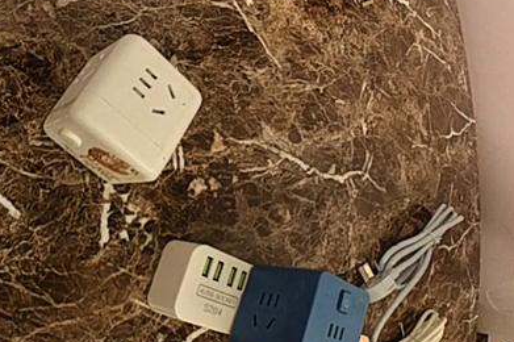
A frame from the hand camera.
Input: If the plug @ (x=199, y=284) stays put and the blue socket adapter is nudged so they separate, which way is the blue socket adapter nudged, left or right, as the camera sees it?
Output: Right
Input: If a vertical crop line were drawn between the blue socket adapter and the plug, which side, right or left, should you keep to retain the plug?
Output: Left
